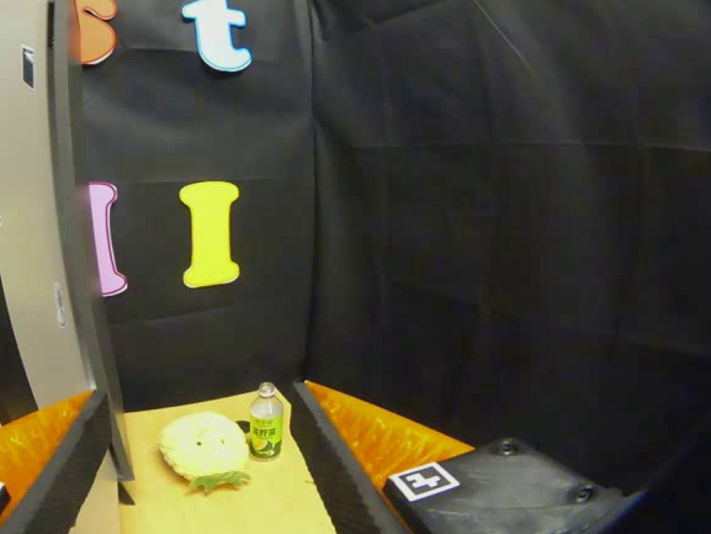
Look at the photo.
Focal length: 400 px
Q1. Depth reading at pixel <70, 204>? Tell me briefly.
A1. From the viewpoint of this photo, pixel <70, 204> is 31 cm away.

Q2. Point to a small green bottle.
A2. <266, 423>

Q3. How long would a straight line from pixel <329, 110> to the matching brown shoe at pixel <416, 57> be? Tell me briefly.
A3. I don't see the matching brown shoe anywhere in the frame.

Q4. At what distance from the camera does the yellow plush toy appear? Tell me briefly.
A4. The range from the camera to the yellow plush toy is 63 cm.

